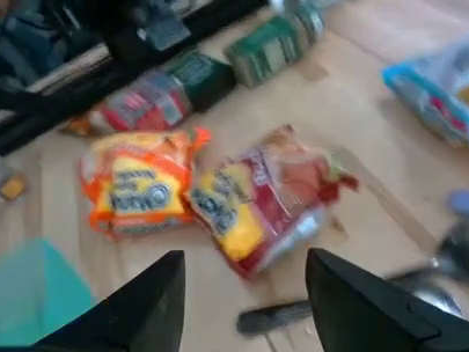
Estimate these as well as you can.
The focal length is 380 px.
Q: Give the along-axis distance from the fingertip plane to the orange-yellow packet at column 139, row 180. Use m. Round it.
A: Looks like 0.23 m.
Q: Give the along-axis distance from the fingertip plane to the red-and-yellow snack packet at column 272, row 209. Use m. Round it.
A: Looks like 0.14 m.
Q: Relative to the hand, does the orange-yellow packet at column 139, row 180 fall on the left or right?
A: That's left.
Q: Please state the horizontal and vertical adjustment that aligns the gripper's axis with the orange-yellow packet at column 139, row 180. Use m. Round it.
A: To center the orange-yellow packet at column 139, row 180 on the tool axis, the gripper moves 0.08 m to the left and 0.04 m down.
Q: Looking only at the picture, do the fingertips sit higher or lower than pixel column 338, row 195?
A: In the picture, the fingertips appear lower than pixel column 338, row 195.
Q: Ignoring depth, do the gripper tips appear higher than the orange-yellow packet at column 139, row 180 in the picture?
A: Nope.
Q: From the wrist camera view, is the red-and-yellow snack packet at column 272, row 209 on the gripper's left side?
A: Nope
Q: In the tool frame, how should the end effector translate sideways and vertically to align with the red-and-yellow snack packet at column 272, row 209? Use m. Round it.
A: Go 0.03 m to the right and 0.03 m down.
